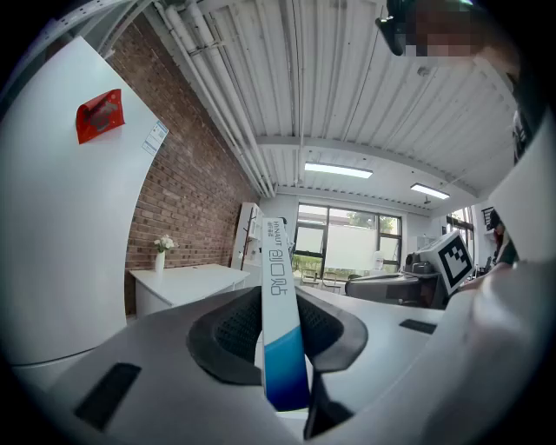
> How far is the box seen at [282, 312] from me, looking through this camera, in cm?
approx. 7.9 cm
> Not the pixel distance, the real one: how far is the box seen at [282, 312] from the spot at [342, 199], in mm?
approx. 4046 mm
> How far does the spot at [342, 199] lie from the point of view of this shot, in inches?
approx. 140.1 in
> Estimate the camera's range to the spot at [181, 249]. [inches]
approx. 47.0 in
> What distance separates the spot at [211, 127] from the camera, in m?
approx. 1.315 m
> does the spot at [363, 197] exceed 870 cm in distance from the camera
no
